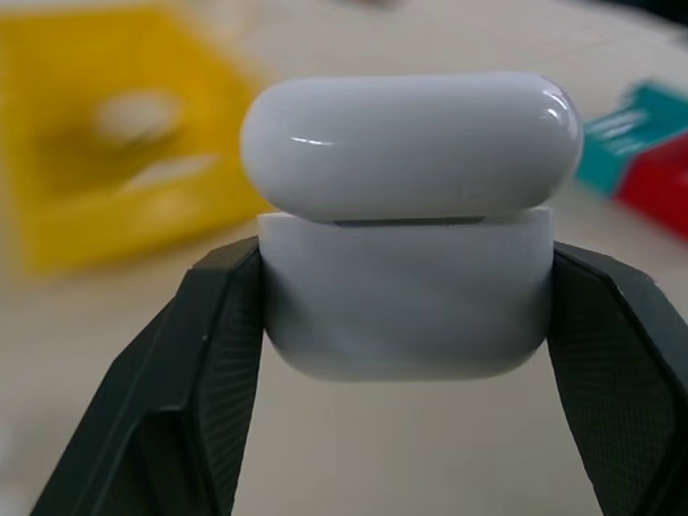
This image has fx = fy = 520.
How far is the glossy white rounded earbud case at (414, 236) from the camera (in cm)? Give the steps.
True size ≈ 4.9 cm
Opposite edges: (409, 77), (420, 377)
Size in pixels = √((420 − 409)² + (377 − 77)²) = 300 px
Depth = focal length × true size ÷ size in pixels = 520 × 4.9 ÷ 300 = 8.5 cm
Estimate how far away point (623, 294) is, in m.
0.072
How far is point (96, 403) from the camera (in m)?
0.062
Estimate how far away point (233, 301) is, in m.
0.076
